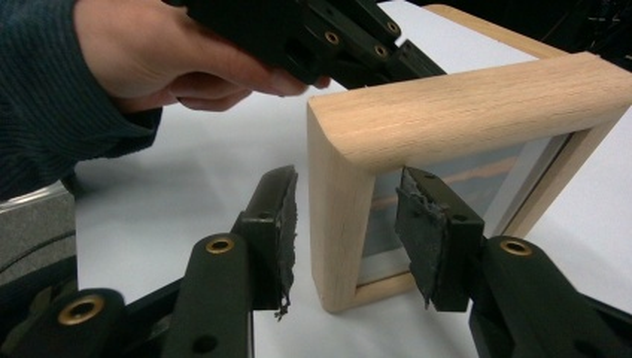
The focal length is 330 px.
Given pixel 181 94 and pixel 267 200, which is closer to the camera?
pixel 267 200

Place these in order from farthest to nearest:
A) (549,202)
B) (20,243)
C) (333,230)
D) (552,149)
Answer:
(20,243)
(549,202)
(552,149)
(333,230)

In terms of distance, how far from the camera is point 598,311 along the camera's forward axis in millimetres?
63

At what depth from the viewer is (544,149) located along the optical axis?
0.418ft

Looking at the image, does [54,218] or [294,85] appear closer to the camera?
[294,85]

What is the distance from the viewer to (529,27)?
125.2 cm

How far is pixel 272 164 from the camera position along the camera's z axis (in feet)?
0.860

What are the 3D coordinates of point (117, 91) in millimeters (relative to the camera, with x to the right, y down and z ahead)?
(-96, -42, 155)

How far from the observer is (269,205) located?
0.252ft

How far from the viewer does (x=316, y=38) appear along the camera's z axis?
0.112m

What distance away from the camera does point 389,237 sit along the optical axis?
14.7cm

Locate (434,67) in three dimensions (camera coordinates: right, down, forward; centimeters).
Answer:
(5.1, -4.7, 13.8)

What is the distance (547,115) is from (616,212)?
0.176 m

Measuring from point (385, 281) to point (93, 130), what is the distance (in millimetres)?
174

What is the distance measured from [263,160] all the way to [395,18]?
34.9 centimetres

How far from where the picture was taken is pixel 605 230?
0.215 meters

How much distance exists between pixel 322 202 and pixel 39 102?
147 millimetres

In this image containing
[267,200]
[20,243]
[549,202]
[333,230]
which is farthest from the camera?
[20,243]

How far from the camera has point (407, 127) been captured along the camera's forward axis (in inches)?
3.76

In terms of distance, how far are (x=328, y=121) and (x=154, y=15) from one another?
9.3 cm

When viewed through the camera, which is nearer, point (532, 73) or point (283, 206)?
point (283, 206)

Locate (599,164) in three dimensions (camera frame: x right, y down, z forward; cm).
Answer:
(23.0, -1.1, 26.0)

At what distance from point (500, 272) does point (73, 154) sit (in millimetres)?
209
